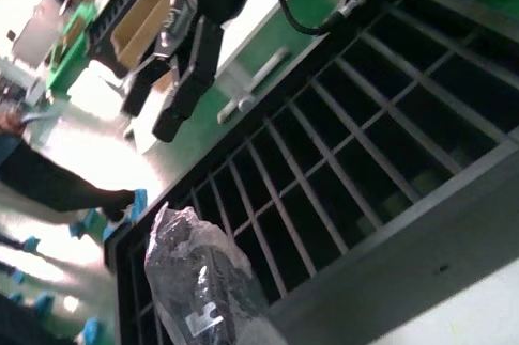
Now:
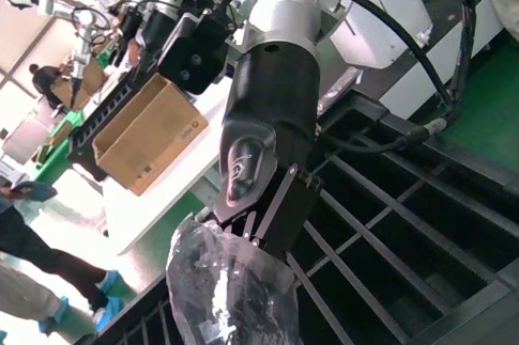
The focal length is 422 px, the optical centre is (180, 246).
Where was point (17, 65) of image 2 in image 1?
out of view
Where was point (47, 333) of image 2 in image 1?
[79, 236]
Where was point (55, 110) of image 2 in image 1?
[62, 5]
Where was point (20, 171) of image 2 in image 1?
[34, 76]
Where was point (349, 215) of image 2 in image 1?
[375, 92]
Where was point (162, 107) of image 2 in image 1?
out of view
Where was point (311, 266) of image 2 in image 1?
[336, 144]
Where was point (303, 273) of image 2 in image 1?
[328, 152]
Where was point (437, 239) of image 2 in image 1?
[458, 109]
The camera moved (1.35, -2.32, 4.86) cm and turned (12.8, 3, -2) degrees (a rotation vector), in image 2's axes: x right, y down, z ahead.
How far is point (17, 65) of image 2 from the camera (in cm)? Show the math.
Same point in image 1: out of view, so can't triangulate
Depth ~ 586.3 cm
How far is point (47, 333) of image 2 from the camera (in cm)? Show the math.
Same point in image 1: (79, 236)
Lens distortion: small
With the camera's turn undone = (79, 236) rotated by (-12.8, -3, 2) degrees = (52, 328)
Shift in x = 52 - 47 = 5 px, too small to triangulate
Depth ~ 290.7 cm
